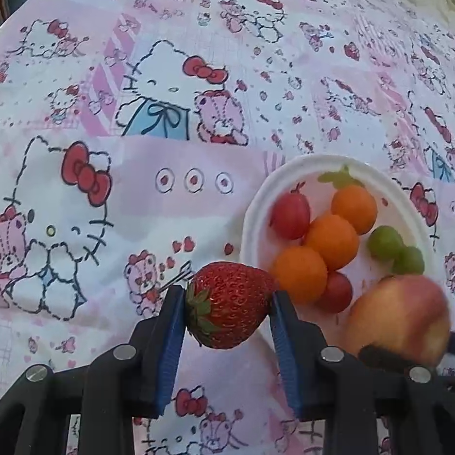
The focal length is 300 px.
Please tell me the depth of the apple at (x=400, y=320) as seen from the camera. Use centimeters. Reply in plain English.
The depth of the apple at (x=400, y=320) is 15.5 cm.
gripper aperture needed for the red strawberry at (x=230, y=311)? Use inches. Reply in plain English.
A grasp on the red strawberry at (x=230, y=311) requires a jaw opening of about 1.3 in.
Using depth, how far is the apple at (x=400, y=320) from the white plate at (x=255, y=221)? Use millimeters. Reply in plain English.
The estimated distance from the white plate at (x=255, y=221) to the apple at (x=400, y=320) is 121 mm.
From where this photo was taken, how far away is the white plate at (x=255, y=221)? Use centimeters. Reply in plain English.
Along the camera's viewing axis, the white plate at (x=255, y=221) is 21.3 cm out.
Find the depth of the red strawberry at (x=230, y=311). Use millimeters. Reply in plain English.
The red strawberry at (x=230, y=311) is at a depth of 111 mm.
